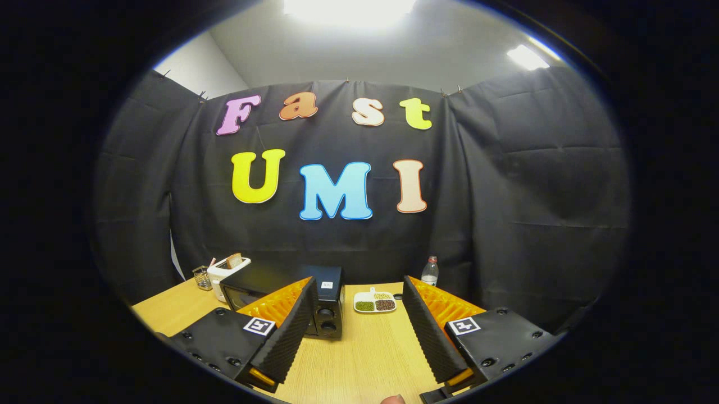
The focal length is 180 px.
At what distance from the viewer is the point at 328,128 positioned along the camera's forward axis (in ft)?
3.158

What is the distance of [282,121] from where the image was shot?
917 millimetres

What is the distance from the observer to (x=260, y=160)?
0.883m

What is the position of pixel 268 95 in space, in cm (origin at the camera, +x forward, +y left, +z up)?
(90.7, 66.8, 91.3)

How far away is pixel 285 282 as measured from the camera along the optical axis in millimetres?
447

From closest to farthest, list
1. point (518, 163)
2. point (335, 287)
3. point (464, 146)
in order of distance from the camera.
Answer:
point (335, 287) < point (518, 163) < point (464, 146)

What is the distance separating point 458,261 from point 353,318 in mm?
730

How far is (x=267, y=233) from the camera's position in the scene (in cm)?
86.3

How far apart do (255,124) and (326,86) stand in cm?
56.8

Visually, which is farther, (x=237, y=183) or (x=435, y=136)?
(x=435, y=136)

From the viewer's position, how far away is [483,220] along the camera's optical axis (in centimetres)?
83.9

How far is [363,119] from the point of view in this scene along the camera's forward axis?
3.327 ft

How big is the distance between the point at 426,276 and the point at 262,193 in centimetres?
89.7

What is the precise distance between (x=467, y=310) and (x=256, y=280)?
528mm

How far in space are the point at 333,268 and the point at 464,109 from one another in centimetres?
136.7

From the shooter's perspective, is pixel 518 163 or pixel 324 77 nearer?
pixel 518 163

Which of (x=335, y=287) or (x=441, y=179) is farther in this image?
(x=441, y=179)

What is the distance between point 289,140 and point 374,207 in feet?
2.140

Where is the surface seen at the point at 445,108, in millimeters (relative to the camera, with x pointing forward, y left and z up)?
(1106, -618, 890)

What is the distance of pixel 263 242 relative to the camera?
0.854 metres

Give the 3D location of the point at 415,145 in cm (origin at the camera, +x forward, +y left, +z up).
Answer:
(104.3, -31.8, 45.1)

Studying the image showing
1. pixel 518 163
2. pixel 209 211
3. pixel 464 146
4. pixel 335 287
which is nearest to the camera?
pixel 335 287

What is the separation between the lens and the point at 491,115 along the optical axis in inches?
29.50
